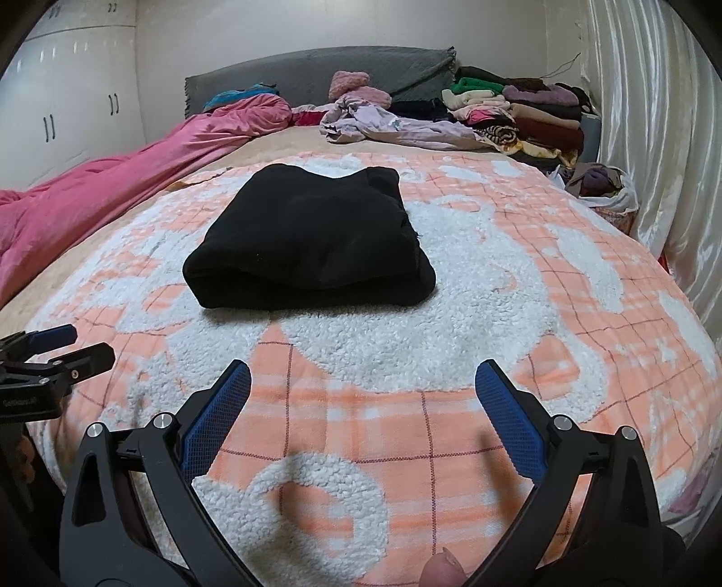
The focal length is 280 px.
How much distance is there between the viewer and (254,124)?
1.21 meters

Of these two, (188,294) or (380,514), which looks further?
(188,294)

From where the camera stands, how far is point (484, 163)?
0.61m

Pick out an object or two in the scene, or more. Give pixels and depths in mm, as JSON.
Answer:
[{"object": "black garment", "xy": [312, 239], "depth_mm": 191}]

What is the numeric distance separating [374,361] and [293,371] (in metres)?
0.05

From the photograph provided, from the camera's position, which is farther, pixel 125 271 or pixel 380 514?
pixel 125 271

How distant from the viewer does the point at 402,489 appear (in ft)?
0.37

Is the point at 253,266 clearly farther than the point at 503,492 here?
Yes

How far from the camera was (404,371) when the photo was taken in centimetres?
16.4

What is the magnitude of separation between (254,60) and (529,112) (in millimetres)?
2037

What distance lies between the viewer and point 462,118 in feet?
4.54

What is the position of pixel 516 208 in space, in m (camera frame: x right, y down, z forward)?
(0.241, -0.122, 0.370)

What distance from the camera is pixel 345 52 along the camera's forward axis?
1.53 m

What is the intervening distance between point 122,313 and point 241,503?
22.4 centimetres

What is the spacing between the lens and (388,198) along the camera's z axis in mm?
232

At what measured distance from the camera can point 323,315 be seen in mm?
199

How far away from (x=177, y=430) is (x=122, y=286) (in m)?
0.30

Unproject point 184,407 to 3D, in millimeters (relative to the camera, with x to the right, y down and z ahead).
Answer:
(-58, 39, 71)
